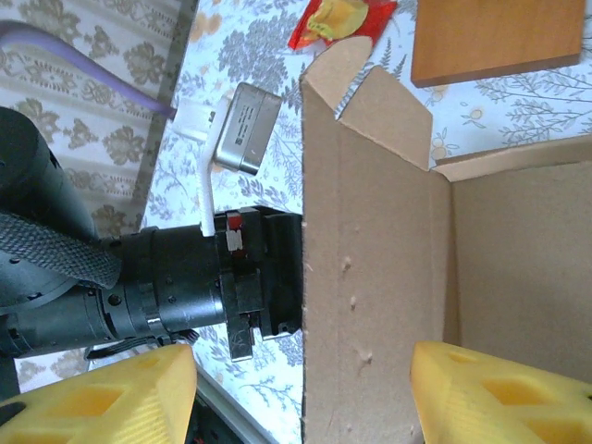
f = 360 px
**Please estimate how far the red-and-yellow packet at pixel x=341, y=18 lies from the spot at pixel x=102, y=212.**
506 millimetres

**I'd like the distance from the camera to the spot at pixel x=516, y=53.**
268 millimetres

**In this picture, how far from the camera is the spot at pixel x=192, y=61?**
547 millimetres

**Straight-line distance, the spot at pixel x=516, y=53 to the spot at pixel x=69, y=408?**
330 millimetres

**How far is the red-and-yellow packet at pixel x=341, y=18 from me, looking through this camera?**
347 millimetres

**camera to the spot at pixel x=487, y=129 distance pls**
293 millimetres

